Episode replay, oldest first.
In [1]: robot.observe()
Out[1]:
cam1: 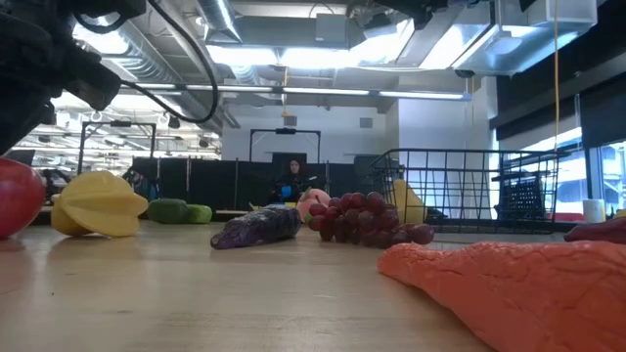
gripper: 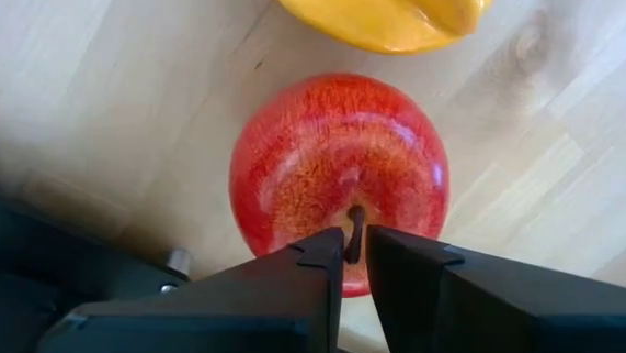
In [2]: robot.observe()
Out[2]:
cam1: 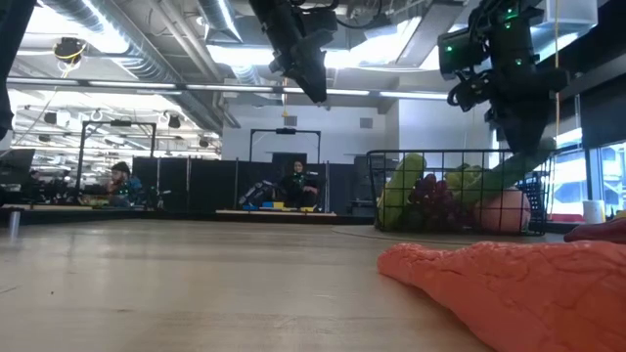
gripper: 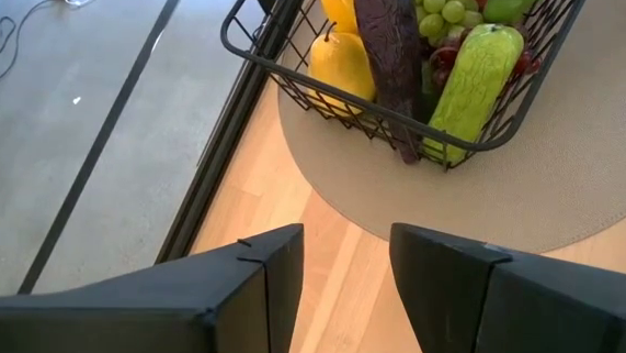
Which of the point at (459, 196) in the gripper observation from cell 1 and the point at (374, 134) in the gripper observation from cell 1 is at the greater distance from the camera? point at (459, 196) in the gripper observation from cell 1
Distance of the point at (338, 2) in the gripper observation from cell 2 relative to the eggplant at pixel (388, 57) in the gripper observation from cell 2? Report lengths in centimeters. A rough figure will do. 9
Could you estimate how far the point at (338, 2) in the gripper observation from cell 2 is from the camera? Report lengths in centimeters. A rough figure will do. 33
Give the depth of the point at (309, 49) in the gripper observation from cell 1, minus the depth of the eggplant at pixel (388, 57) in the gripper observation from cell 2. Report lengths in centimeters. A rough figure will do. -12
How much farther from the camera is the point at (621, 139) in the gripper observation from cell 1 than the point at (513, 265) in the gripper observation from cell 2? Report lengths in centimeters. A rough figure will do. 15
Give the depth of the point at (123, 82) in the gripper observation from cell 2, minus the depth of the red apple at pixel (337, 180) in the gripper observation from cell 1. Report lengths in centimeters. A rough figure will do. 150
